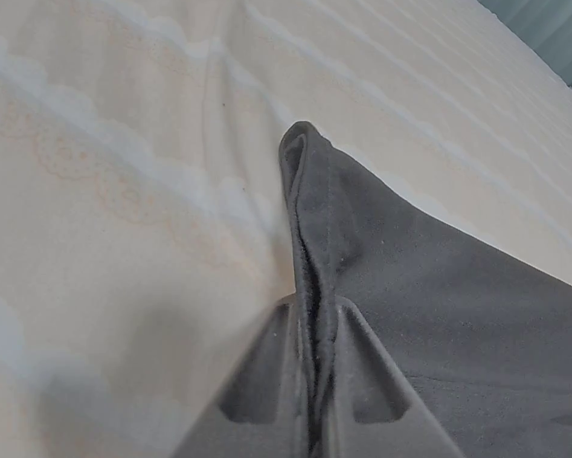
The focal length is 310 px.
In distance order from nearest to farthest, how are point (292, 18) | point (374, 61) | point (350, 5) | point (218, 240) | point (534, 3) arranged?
1. point (218, 240)
2. point (292, 18)
3. point (374, 61)
4. point (350, 5)
5. point (534, 3)

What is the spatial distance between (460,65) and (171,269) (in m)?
0.40

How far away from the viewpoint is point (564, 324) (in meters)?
0.18

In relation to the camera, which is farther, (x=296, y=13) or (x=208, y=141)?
(x=296, y=13)

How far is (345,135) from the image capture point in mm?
174

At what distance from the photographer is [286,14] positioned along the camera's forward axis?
202 millimetres

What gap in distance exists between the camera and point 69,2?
118mm

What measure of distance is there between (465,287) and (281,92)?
0.15 m

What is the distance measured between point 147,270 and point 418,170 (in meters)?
0.17

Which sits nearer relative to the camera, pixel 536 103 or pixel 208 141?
pixel 208 141

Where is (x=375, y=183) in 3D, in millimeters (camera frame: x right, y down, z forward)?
(46, -22, 156)

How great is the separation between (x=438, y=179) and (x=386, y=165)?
4.6 cm

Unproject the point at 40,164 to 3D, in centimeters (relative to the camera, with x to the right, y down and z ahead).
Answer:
(-8.7, -1.7, 9.5)

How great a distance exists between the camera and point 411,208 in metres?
0.16

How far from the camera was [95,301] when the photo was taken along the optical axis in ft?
0.30

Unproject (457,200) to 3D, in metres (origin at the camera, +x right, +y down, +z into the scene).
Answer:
(0.115, -0.015, 0.194)

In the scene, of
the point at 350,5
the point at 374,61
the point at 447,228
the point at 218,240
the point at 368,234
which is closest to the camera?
the point at 218,240

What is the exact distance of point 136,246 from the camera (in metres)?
0.10

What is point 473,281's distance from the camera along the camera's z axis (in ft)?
0.54

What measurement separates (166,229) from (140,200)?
0.048 ft

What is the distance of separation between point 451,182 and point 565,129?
1.789 feet

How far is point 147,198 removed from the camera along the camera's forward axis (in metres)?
0.11

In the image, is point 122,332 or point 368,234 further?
point 368,234
